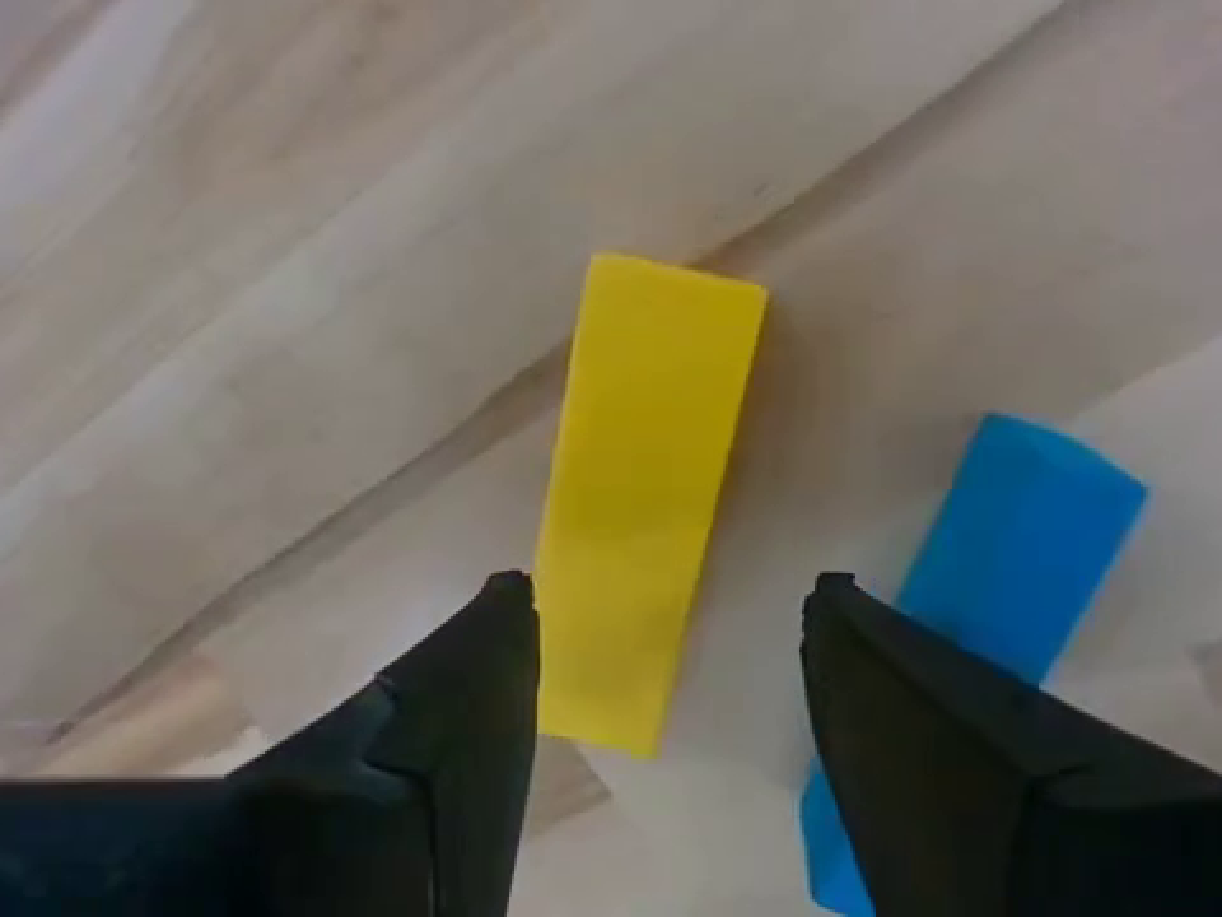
- Width of the yellow block at x=668, y=332 please. Report lengths in centimeters. Leave out the unit.
= 2.4
- What is the distance between the blue block at x=1039, y=510 and the yellow block at x=668, y=332, measured point to point (centimeters)? Leave out the unit.
= 5.3
- What size is the yellow block at x=668, y=332 along its longest edge (centimeters)? Leave out the unit.
= 7.3
